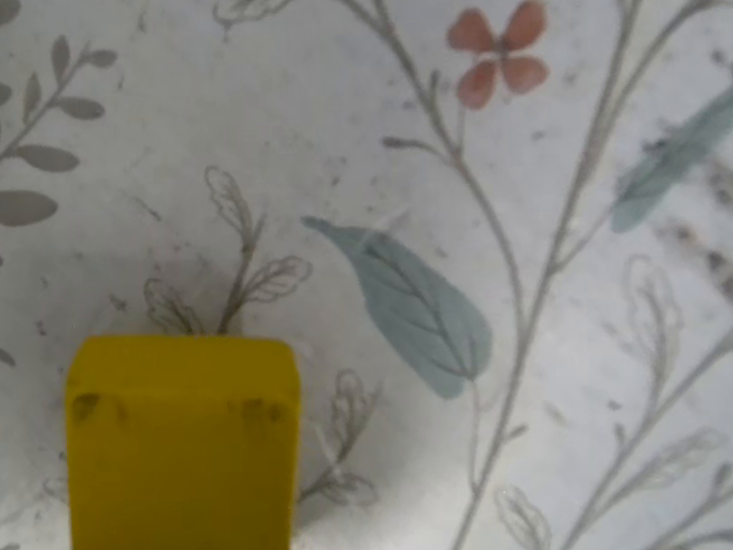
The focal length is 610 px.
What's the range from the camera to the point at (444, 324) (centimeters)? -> 10.2 centimeters.
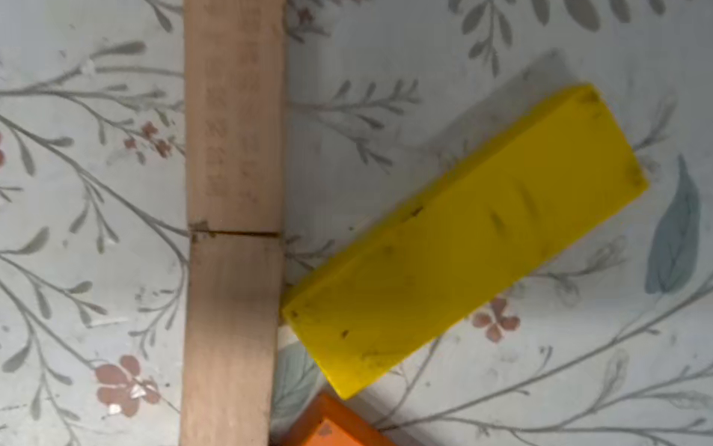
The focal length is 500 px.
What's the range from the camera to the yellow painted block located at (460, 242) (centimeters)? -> 13.4 centimeters.
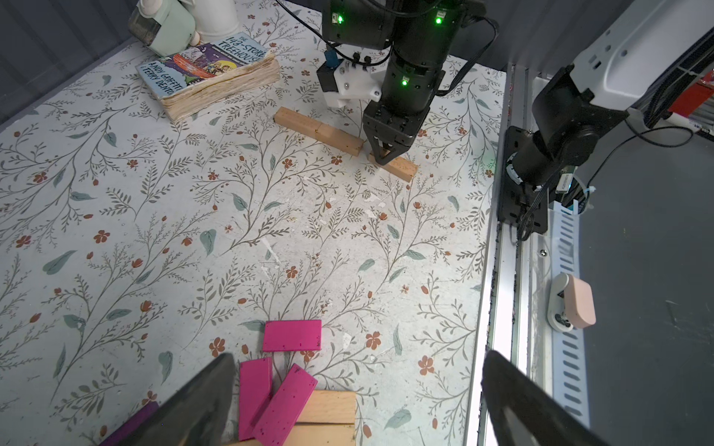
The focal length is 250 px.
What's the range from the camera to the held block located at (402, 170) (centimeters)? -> 38.1 centimeters.
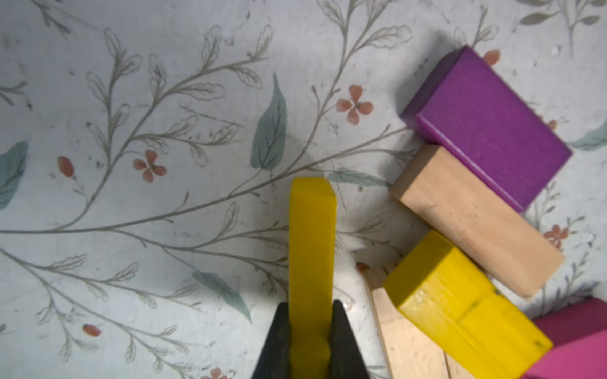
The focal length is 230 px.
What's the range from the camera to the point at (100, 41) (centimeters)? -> 8.6 centimeters.
